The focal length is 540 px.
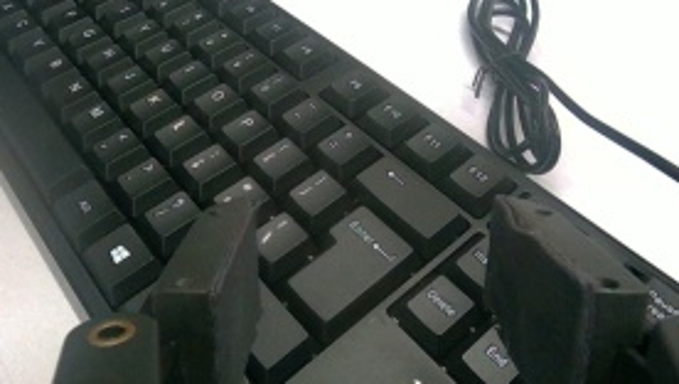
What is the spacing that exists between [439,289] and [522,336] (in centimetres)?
5.6

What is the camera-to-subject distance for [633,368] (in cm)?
6.8

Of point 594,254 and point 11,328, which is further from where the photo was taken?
point 11,328

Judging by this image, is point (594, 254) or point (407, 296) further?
point (407, 296)

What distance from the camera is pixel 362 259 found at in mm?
149

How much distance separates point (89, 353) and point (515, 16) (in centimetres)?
23.8

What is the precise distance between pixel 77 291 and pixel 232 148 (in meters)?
0.07

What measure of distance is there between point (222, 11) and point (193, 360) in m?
0.19

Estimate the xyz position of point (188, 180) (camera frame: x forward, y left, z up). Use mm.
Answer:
(172, 49, 3)

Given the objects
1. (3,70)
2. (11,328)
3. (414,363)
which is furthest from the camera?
(3,70)

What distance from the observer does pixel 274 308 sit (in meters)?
0.14

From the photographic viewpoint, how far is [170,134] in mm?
182

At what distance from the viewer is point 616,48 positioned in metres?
0.25

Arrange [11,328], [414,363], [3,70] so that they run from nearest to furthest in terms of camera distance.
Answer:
[414,363] → [11,328] → [3,70]

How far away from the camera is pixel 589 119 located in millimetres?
170

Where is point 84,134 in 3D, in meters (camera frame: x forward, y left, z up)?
(0.184, 0.089, 0.020)

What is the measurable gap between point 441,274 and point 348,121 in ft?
0.21

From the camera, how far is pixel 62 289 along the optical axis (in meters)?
0.17

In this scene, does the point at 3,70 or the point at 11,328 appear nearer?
the point at 11,328

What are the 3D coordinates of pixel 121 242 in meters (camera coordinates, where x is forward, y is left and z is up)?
(0.156, 0.065, -0.015)

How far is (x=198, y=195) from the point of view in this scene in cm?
16.9

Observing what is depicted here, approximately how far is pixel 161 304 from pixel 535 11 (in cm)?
22.2

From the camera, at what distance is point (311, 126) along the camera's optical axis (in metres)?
0.18
